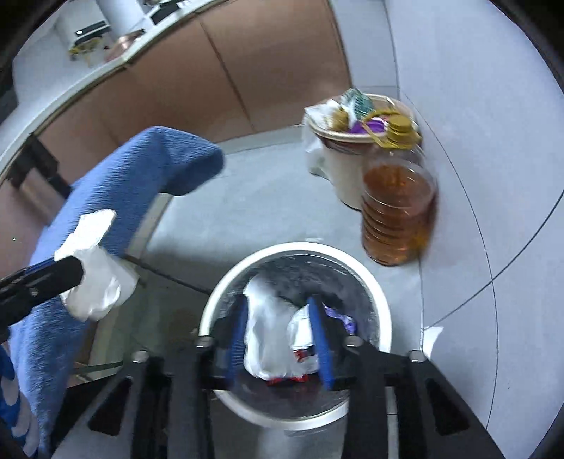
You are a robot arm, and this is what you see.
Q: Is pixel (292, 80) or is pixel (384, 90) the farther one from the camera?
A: pixel (292, 80)
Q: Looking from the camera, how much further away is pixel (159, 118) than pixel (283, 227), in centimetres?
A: 17.0
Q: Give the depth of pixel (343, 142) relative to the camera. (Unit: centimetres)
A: 40.8
